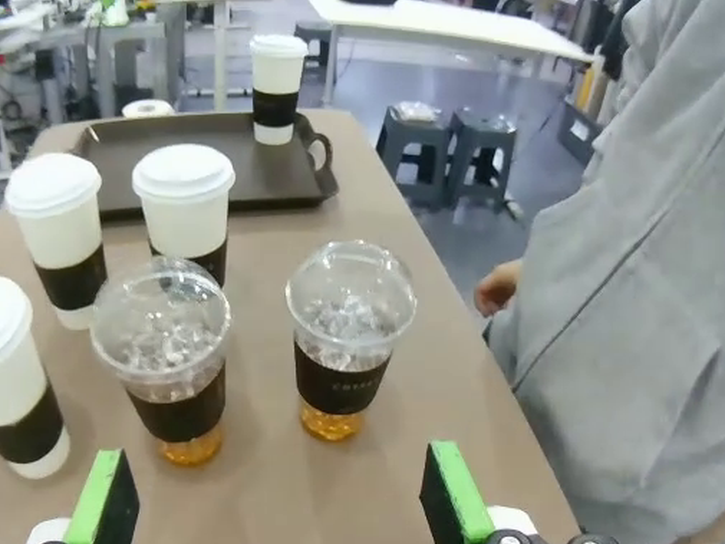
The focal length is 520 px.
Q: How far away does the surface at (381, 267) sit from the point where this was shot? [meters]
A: ~0.340 meters
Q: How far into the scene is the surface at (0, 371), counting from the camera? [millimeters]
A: ~265 millimeters
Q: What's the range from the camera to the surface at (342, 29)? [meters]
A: ~1.835 meters
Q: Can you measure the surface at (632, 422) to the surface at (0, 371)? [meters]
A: ~0.476 meters
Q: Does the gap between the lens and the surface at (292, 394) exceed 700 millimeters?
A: no
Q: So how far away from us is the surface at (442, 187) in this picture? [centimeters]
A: ~240.3 centimeters
